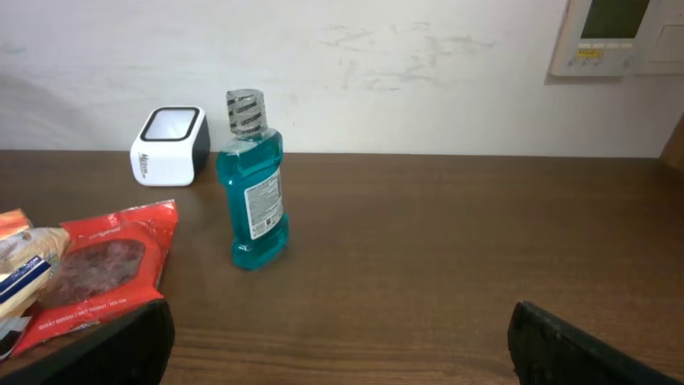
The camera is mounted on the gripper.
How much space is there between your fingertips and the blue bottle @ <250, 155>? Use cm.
22.9
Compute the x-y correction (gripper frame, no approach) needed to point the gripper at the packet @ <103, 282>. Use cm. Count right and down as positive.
(-20.7, 12.6)
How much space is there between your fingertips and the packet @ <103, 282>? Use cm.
29.4
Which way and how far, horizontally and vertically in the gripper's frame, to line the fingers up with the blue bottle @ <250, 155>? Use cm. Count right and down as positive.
(-7.8, 2.6)
